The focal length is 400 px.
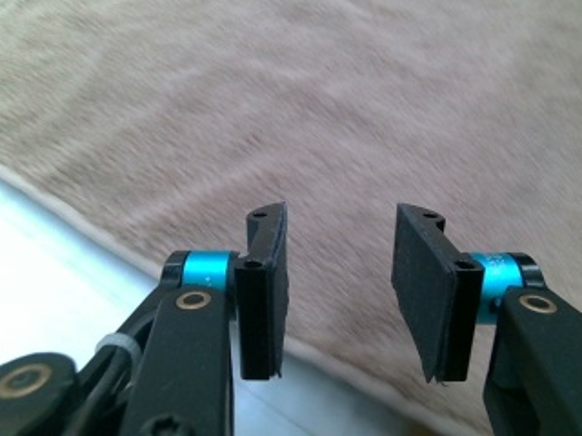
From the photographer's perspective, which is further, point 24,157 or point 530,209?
point 24,157

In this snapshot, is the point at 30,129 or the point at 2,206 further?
the point at 30,129

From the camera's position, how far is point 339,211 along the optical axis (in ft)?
0.50

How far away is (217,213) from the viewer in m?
0.15

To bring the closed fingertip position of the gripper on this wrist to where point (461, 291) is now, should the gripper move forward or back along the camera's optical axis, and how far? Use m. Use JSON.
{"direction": "back", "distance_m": 0.042}

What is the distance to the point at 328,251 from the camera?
14.2 cm

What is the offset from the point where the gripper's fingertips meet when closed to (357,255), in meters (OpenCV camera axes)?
(0.010, 0.006, 0.028)

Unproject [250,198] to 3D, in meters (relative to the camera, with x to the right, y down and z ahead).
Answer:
(-0.016, -0.008, 0.158)

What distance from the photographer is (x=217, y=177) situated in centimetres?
16.6

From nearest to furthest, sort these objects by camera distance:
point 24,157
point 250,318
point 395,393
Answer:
1. point 250,318
2. point 395,393
3. point 24,157

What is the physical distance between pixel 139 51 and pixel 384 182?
15.7 cm

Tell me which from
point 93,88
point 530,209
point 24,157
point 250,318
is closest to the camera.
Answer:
point 250,318

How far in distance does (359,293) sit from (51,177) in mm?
136

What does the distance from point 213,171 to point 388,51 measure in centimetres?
12.0

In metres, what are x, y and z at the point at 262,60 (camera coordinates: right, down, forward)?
(-0.015, -0.085, 0.213)

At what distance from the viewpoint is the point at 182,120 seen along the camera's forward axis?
7.36 inches

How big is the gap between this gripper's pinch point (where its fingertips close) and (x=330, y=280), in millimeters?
26

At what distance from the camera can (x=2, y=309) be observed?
136mm

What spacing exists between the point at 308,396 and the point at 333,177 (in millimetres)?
86

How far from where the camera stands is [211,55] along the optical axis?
0.711ft

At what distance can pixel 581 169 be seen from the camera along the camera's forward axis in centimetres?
15.7

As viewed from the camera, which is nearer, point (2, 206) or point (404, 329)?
point (404, 329)

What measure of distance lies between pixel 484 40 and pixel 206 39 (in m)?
0.15

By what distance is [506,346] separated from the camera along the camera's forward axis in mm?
66

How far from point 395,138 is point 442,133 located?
0.02 metres

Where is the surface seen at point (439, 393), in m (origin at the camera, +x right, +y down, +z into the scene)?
(0.040, 0.047, 0.104)

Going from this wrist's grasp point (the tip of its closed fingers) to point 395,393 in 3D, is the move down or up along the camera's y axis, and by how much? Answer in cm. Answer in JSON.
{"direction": "down", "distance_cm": 4.3}
